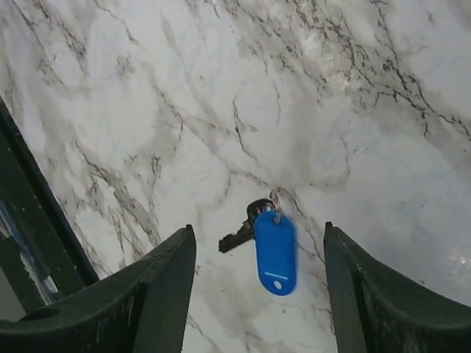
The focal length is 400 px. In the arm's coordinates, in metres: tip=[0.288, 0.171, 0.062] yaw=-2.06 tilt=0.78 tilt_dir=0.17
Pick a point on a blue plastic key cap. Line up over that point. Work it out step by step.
Blue plastic key cap: pixel (274, 238)
Spot straight below the gripper: (317, 197)
Offset right in the picture: about -0.021 m
Offset up in the picture: about -0.024 m
Picture right, in the arm's axes = (cos(yaw), sin(yaw)) = (cos(-2.06), sin(-2.06)) = (-0.470, -0.883)
Picture up, in the arm's axes = (-sin(yaw), cos(yaw)) = (0.883, -0.470)
Move = offset right * picture right + offset up * picture up = -0.021 * (-0.470, -0.883) + (-0.024) * (0.883, -0.470) = (-0.011, 0.030) m
Target = tip + move = (0.288, 0.171) + (-0.011, 0.030) = (0.277, 0.201) m
Length of the move = sqrt((-0.011)^2 + 0.030^2) = 0.032 m
Already lined up (within 0.02 m)? 0.032 >= 0.02, so no
